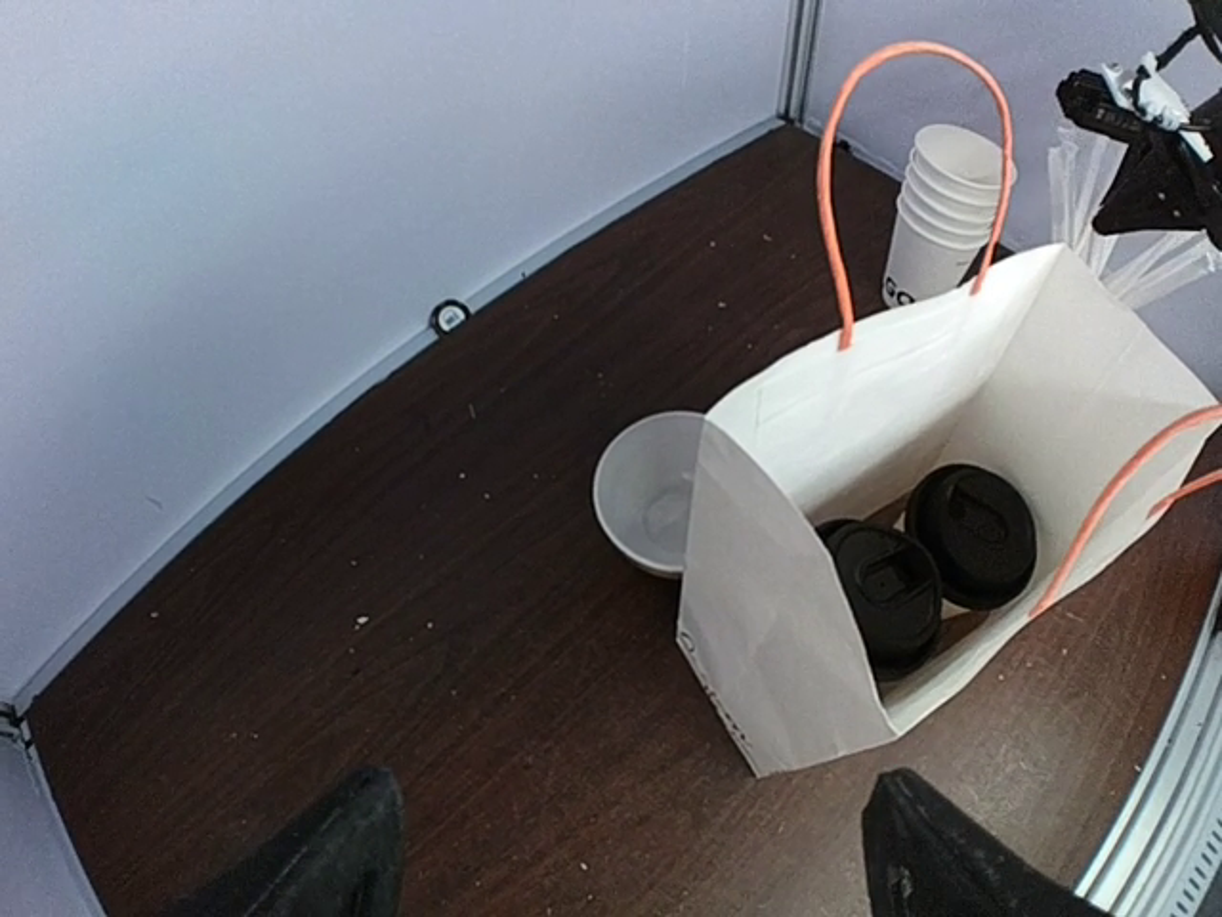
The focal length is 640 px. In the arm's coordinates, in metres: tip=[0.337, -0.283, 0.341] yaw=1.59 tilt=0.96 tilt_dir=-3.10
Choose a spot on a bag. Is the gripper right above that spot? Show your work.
Bag: at (1024, 373)
Spot straight below the gripper: (652, 820)
Error right in the picture ≈ 0.201 m
Error up in the picture ≈ 0.194 m
Picture right, in the arm's axes = (cos(yaw), sin(yaw)) = (cos(1.59), sin(1.59)) = (-0.019, 1.000)
Picture up, in the arm's axes = (-sin(yaw), cos(yaw)) = (-1.000, -0.019)
Move = error right · picture right + error up · picture up = 0.201 · (-0.019, 1.000) + 0.194 · (-1.000, -0.019) = (-0.198, 0.197) m
Goal = tip + move = (0.337, -0.283) + (-0.198, 0.197) = (0.139, -0.086) m
Distance to move = √((-0.198)² + 0.197²) = 0.279 m
Lined up (within 0.02 m)? 0.279 ≥ 0.02, so no
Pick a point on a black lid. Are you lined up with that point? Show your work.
Black lid: at (969, 516)
Spot straight below the gripper: (652, 820)
Error right in the picture ≈ 0.180 m
Error up in the picture ≈ 0.146 m
Picture right, in the arm's axes = (cos(yaw), sin(yaw)) = (cos(1.59), sin(1.59)) = (-0.019, 1.000)
Picture up, in the arm's axes = (-sin(yaw), cos(yaw)) = (-1.000, -0.019)
Move = error right · picture right + error up · picture up = 0.180 · (-0.019, 1.000) + 0.146 · (-1.000, -0.019) = (-0.149, 0.177) m
Goal = tip + move = (0.337, -0.283) + (-0.149, 0.177) = (0.188, -0.106) m
Distance to move = √((-0.149)² + 0.177²) = 0.231 m
Lined up (within 0.02 m)? 0.231 ≥ 0.02, so no
